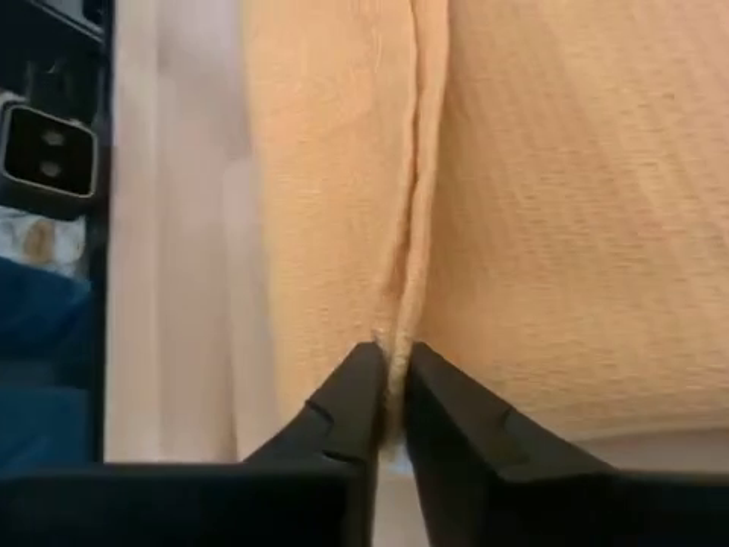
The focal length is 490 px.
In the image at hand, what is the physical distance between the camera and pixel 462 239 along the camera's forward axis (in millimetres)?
126

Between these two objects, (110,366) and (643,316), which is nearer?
(643,316)

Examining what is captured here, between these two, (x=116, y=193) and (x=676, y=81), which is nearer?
(x=676, y=81)

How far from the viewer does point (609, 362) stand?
10.2 cm

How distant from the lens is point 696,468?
0.095 meters

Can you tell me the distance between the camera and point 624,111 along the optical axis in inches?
4.46

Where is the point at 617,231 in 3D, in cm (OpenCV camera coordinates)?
(5.5, -0.9, 10.9)

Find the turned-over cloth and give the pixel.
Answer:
[389,348]

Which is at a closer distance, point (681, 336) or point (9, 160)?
point (681, 336)

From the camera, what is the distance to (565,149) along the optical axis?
11.9 cm

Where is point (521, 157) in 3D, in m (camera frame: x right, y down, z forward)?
(0.039, -0.029, 0.124)

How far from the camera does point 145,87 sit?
0.260m

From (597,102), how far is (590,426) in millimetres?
74

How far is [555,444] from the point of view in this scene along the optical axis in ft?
0.210

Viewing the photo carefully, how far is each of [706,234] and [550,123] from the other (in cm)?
4.3

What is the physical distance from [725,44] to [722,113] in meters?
0.015

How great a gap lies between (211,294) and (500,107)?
12.7 centimetres

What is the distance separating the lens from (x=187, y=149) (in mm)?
225
